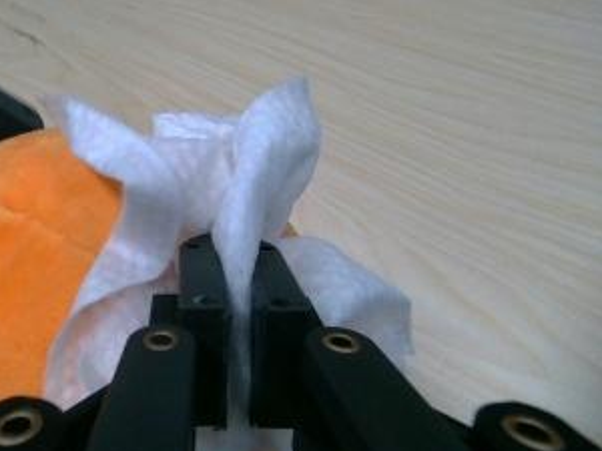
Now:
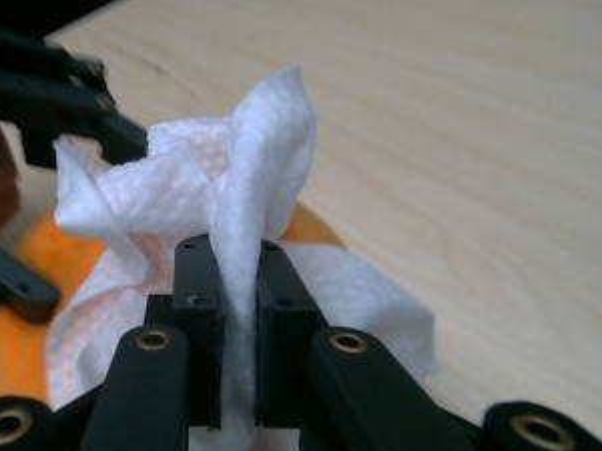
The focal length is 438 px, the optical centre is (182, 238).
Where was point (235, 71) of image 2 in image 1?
[111, 39]
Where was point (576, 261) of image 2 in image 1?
[404, 211]
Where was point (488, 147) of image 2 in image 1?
[339, 111]
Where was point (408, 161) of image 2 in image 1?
hidden
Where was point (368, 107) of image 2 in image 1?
[236, 75]
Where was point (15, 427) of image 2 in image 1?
on the gripper
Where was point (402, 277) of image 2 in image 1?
hidden
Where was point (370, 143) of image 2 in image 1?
[237, 110]
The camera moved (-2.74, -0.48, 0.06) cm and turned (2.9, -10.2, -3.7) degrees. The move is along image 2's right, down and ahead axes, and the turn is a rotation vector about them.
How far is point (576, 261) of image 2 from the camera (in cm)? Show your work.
Match in image 1: (404, 211)
Lens distortion: small
With the camera's turn undone = (404, 211) rotated by (-2.9, 10.2, 3.7) degrees = (513, 250)
Disparity in x = 513 - 576 = -63 px
Pixels from centre = 513 - 182 = 331 px
Depth = (focal length * move right - pixels from centre * move ahead) / disparity = (438 * (-2.74) - 331 * 0.06) / (-63) = (-1200.12 - 19.86) / (-63) = -1219.98 / (-63) = 19.4 cm
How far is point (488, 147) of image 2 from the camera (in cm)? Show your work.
Match in image 1: (339, 111)
Lens distortion: small
With the camera's turn undone = (339, 111) rotated by (-2.9, 10.2, 3.7) degrees = (439, 139)
Disparity in x = 439 - 488 = -49 px
Pixels from centre = 439 - 182 = 257 px
Depth = (focal length * move right - pixels from centre * move ahead) / disparity = (438 * (-2.74) - 257 * 0.06) / (-49) = (-1200.12 - 15.42) / (-49) = -1215.54 / (-49) = 24.8 cm
